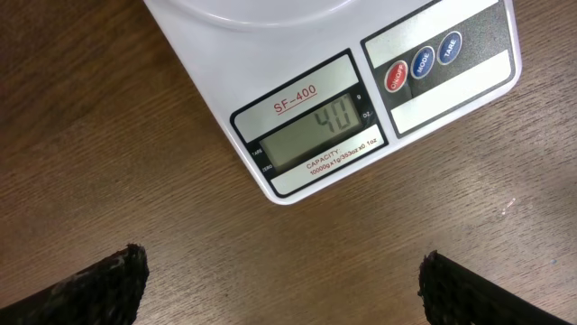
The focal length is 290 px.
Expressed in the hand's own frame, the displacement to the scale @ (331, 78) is 0.8 inches right, 1.8 inches up and 3.1 inches forward.
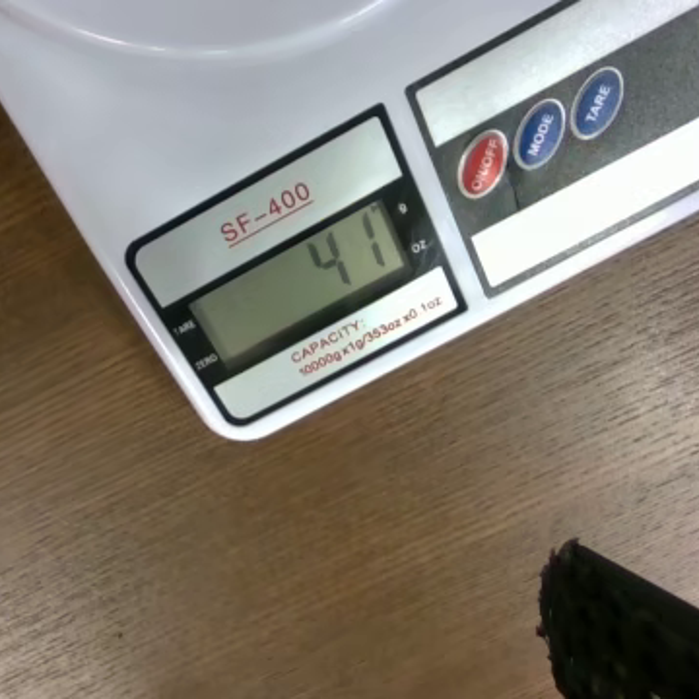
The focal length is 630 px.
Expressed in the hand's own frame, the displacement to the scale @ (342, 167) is 0.8 inches right, 1.8 inches up and 3.1 inches forward.
